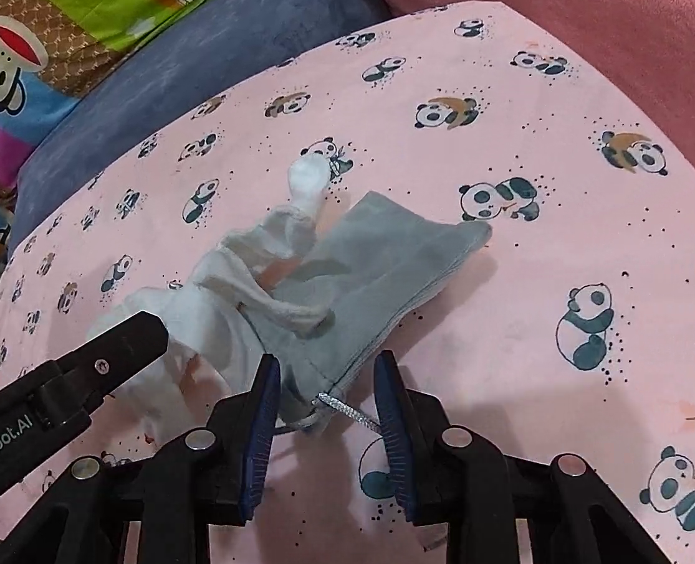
(1) If you measured from the camera, would point (229, 461) or point (348, 500) be closer? Reply in plain English.
Solution: Comparing how far point (229, 461) and point (348, 500) are from the camera, the nearer is point (229, 461).
(2) Please tell me the depth of point (583, 266) as seen from the camera. Answer in cm. Reply in plain English.
Solution: Point (583, 266) is at a depth of 12.6 cm.
(3) Work out how much farther point (440, 384) lies from the camera than point (214, 466) does. Answer in cm. Reply in plain English.
Solution: Along the viewing axis, point (440, 384) lies beyond point (214, 466) by 5.4 cm.
(4) What's the camera's distance to point (153, 112) (cm)? Reply in plain English.
Solution: As far as I can tell, point (153, 112) is 42.8 cm from the camera.
(5) Does point (400, 254) sit beyond the 20 cm mark from the camera?
Solution: no
(6) Measure how far point (214, 466) and point (348, 500) are from each other. Answer in cm. Reply in plain English.
Solution: Going straight from point (214, 466) to point (348, 500) covers 6.4 cm.
